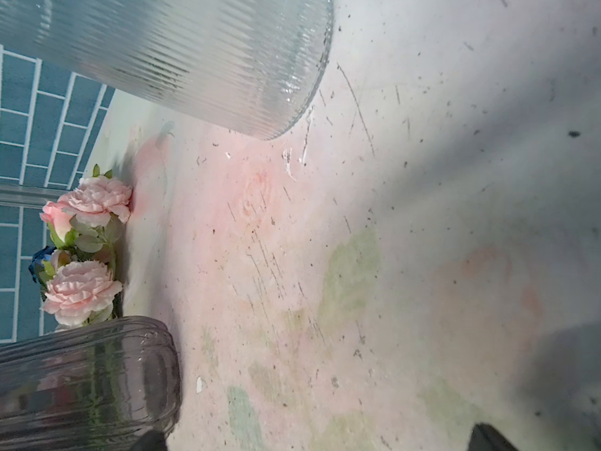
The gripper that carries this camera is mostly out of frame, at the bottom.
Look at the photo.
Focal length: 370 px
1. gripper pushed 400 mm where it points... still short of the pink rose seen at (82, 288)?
Nope.
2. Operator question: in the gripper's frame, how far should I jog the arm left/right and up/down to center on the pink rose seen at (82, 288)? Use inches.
9.6 left, 5.4 down
